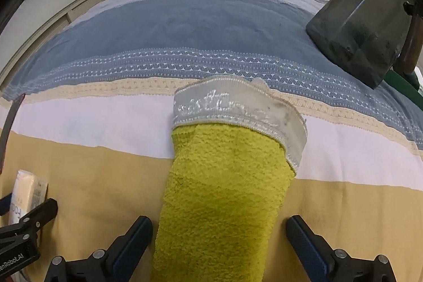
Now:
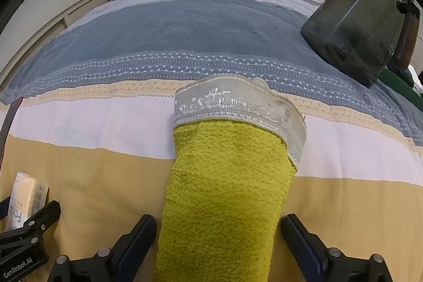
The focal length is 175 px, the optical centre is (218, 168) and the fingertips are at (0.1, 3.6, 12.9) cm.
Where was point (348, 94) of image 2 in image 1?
[352, 95]
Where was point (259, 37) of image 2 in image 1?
[262, 35]
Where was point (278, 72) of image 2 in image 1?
[281, 71]
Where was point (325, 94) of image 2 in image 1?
[328, 94]
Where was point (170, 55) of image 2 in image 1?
[171, 53]
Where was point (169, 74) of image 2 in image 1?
[170, 72]
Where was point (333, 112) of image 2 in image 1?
[335, 114]
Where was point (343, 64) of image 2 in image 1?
[348, 64]
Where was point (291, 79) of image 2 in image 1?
[294, 79]
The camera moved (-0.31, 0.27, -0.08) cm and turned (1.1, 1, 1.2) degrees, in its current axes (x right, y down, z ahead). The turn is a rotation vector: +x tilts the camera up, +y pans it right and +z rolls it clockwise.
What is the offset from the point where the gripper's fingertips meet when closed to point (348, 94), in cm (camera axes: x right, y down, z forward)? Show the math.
Match in image 1: (352, 95)
Lens distortion: too large to triangulate
Estimated depth ≈ 15.5 cm
Right of the camera ≈ 15.9 cm
Down from the camera ≈ -9.0 cm
Offset = (right, down, depth) - fingertips = (15.9, -9.0, 15.5) - (0.1, 3.6, 12.9) = (15.8, -12.6, 2.6) cm
Between the fingers? no
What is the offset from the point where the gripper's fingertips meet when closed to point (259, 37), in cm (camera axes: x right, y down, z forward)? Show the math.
Match in image 1: (262, 35)
Lens distortion: too large to triangulate
Estimated depth ≈ 18.3 cm
Right of the camera ≈ 5.5 cm
Down from the camera ≈ -17.8 cm
Offset = (right, down, depth) - fingertips = (5.5, -17.8, 18.3) - (0.1, 3.6, 12.9) = (5.4, -21.4, 5.4) cm
Between the fingers? no
